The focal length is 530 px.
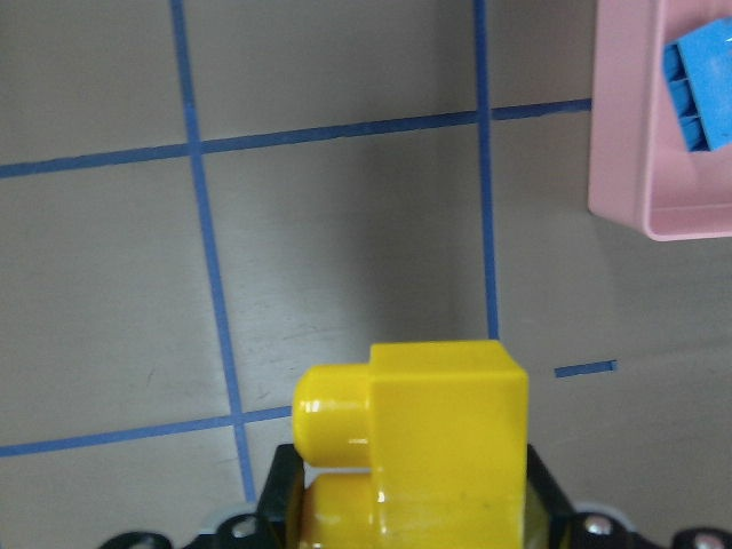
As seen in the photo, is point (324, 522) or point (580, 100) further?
point (580, 100)

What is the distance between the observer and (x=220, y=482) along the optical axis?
1.617 feet

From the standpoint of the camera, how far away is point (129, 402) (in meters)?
0.471

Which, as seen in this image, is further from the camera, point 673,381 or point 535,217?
point 673,381

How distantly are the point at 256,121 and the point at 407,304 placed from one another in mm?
201

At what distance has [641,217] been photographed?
0.371 meters

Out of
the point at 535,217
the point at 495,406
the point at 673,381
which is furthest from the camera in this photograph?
the point at 673,381

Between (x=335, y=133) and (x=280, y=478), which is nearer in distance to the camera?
(x=280, y=478)

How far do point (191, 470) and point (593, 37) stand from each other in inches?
20.34

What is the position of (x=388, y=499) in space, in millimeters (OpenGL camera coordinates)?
(5, -55, -132)

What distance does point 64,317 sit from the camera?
0.451 m

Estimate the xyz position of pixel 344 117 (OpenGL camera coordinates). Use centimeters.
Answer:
(-2.0, 13.2, -43.8)

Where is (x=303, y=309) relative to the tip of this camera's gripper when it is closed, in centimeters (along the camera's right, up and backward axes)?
(-7.0, 2.9, -30.6)

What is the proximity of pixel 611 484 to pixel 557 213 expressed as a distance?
0.278 metres

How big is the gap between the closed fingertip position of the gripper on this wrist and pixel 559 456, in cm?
41.0

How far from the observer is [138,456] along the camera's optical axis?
0.482 metres

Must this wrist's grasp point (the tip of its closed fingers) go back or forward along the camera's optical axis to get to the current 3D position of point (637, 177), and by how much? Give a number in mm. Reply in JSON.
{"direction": "forward", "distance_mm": 218}

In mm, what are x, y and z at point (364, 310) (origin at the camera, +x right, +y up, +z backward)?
(-4, -30, -471)

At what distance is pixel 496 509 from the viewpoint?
0.131 m

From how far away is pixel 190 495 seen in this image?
494 mm

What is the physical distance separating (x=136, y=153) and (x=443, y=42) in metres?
0.265

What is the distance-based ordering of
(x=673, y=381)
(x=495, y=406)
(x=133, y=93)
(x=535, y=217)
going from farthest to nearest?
(x=673, y=381)
(x=535, y=217)
(x=133, y=93)
(x=495, y=406)

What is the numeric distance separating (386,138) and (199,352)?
246 mm

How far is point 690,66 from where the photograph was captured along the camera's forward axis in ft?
1.366

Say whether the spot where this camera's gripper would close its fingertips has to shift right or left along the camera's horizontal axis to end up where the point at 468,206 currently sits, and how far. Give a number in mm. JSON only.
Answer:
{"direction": "right", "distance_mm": 74}

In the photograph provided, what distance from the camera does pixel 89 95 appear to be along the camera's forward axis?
420 millimetres

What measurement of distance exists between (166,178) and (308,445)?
13.98 inches
